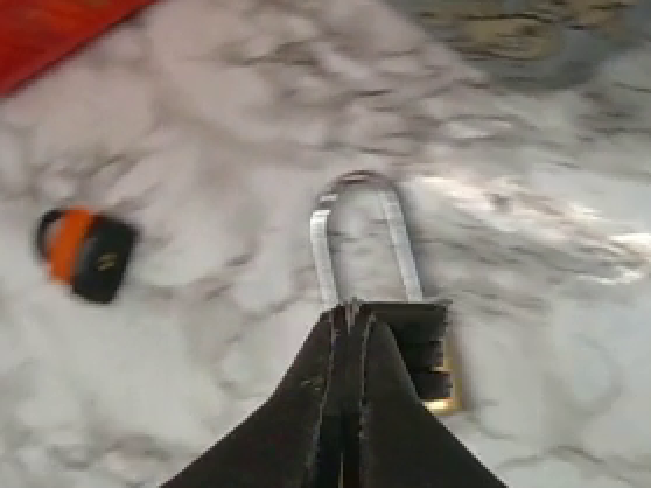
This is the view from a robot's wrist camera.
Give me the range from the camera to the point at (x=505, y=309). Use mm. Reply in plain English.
365 mm from the camera.
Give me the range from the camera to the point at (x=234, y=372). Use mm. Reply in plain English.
440 mm from the camera.
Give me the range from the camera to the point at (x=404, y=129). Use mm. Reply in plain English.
407 mm from the camera.
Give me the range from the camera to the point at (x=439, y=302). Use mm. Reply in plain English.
382 mm from the camera.
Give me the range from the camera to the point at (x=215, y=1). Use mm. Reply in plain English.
491 mm from the camera.
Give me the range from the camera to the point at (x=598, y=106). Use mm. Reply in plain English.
356 mm from the camera.
